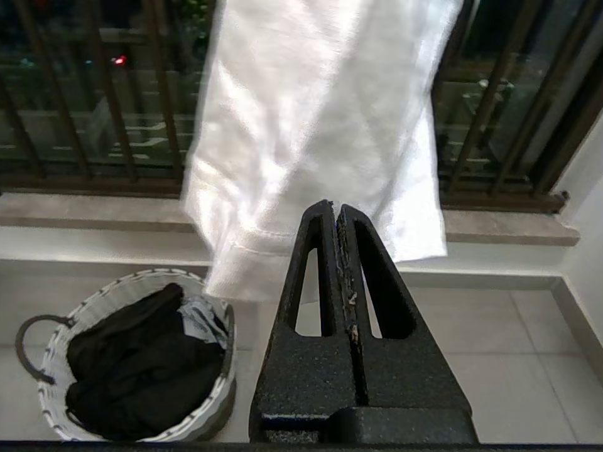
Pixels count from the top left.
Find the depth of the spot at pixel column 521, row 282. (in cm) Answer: It's 132.3 cm away.
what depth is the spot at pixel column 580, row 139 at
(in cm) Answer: Around 107.1 cm.
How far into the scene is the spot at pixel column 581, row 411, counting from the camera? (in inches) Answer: Depth: 42.5 in.
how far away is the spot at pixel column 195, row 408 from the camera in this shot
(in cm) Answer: Depth: 73.1 cm.
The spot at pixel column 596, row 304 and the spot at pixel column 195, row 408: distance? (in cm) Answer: My estimate is 114.2 cm.
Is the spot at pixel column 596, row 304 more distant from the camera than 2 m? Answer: No
